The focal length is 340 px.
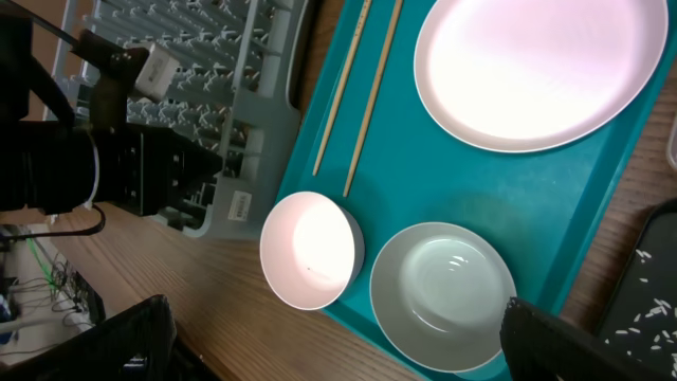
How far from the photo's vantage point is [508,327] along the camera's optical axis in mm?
92

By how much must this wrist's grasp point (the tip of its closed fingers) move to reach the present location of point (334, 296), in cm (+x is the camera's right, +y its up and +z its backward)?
(0.0, -7.0, -24.1)

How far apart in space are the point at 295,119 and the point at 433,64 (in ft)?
0.580

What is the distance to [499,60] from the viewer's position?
319 millimetres

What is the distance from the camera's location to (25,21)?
18.1cm

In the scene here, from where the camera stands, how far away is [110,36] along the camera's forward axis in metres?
0.637

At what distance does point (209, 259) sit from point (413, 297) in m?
0.303

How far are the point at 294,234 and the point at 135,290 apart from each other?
36.5cm

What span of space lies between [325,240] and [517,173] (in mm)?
207

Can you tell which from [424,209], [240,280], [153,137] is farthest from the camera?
[240,280]

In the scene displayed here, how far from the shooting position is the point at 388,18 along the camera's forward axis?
384mm

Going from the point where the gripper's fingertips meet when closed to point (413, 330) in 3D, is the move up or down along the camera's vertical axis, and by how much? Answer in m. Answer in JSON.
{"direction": "down", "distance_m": 0.095}

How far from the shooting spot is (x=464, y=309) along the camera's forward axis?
0.310 meters

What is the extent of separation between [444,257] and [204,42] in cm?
44.8

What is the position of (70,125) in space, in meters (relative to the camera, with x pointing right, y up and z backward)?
(-0.181, 0.043, -0.232)

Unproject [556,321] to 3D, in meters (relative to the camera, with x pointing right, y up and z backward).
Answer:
(0.049, -0.030, -0.076)

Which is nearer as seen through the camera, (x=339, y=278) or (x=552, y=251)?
(x=552, y=251)

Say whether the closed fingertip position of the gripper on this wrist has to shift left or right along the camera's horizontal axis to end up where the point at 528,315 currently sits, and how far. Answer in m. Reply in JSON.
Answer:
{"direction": "right", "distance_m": 0.047}

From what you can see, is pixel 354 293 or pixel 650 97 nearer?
pixel 650 97

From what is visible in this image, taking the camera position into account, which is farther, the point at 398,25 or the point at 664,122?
the point at 398,25

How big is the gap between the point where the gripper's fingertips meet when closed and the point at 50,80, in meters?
0.230

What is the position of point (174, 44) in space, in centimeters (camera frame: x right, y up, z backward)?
(-25.8, 23.1, -54.6)

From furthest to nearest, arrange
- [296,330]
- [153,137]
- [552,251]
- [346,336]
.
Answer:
1. [296,330]
2. [346,336]
3. [552,251]
4. [153,137]

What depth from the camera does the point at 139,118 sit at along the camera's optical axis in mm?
569

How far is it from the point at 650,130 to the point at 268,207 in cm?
37.9

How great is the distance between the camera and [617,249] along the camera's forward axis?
26.2 cm

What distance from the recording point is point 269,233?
0.383 metres
